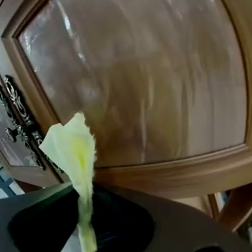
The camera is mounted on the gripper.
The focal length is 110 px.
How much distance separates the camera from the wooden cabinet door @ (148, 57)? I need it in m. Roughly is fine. 0.07m
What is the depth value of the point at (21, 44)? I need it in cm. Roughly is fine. 7cm
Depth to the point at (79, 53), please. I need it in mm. 73mm
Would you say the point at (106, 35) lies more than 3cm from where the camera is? yes
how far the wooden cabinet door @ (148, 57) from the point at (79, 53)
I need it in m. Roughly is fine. 0.05m
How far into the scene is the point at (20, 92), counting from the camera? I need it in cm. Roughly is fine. 9cm
